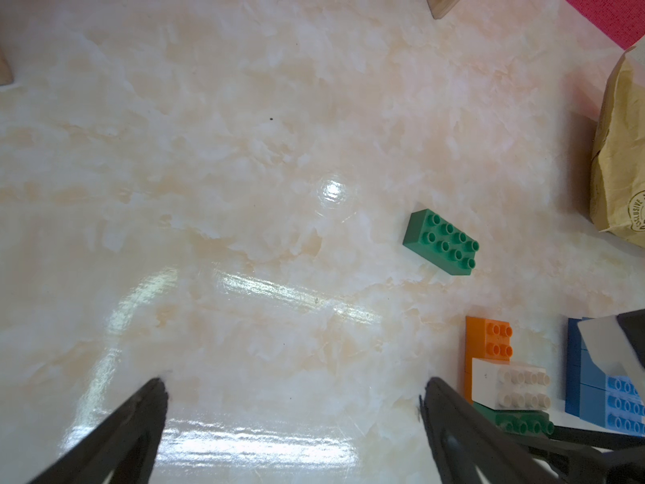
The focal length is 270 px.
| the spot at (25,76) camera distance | 0.146 m |
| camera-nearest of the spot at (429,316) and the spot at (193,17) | the spot at (193,17) |
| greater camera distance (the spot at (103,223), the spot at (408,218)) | the spot at (408,218) |
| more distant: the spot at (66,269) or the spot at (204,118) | the spot at (204,118) |
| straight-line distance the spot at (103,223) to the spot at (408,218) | 0.239 m |
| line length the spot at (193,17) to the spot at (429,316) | 0.301 m |
